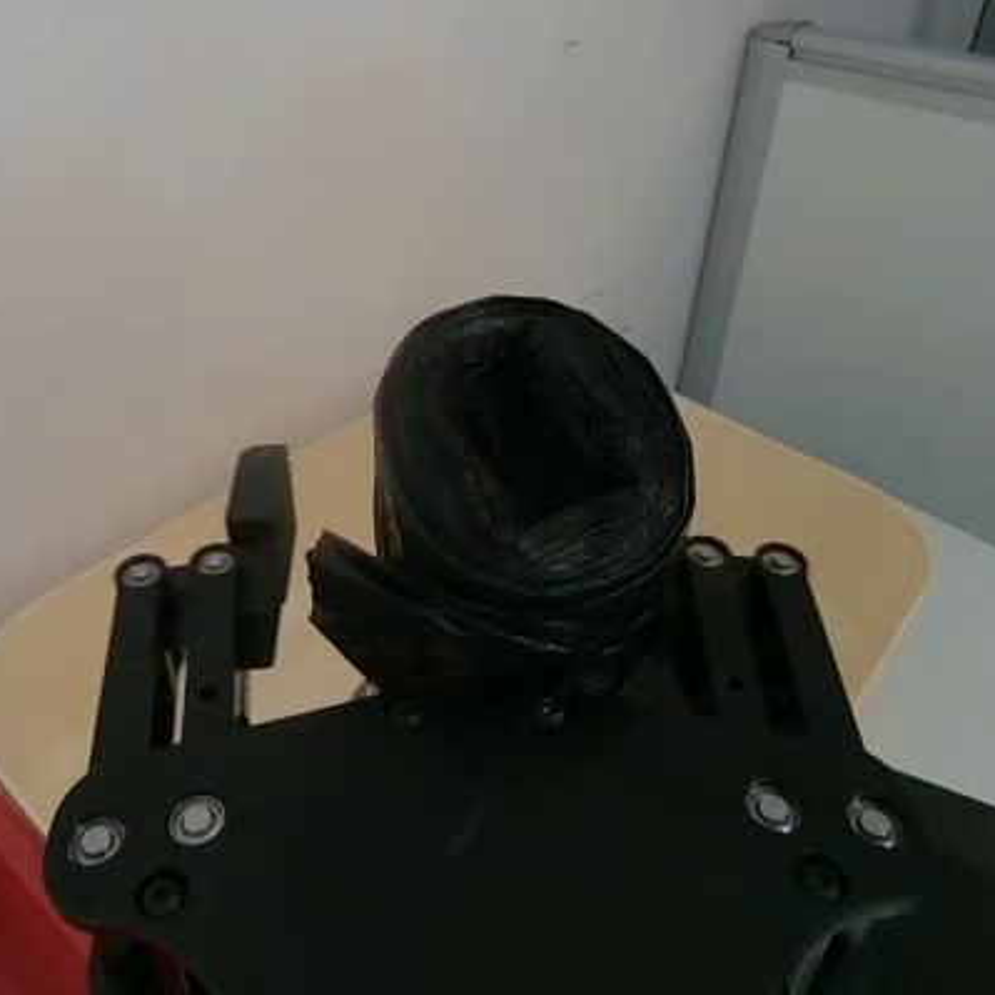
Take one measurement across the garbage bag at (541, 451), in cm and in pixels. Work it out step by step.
Actual size ~ 5.6 cm
Endpoints: (444, 695), (594, 319)
Apparent size = sqrt((594 - 444)**2 + (695 - 319)**2) = 405 px
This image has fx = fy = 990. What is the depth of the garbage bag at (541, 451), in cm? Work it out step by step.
Distance from the camera = focal length * actual size / apparent size = 990 * 5.6 / 405 = 13.7 cm
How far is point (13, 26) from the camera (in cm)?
36.3
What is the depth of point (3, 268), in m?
0.398
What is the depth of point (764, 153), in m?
0.810
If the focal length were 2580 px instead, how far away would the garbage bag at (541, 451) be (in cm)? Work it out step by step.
Distance from the camera = focal length * actual size / apparent size = 2580 * 5.6 / 405 = 35.7 cm
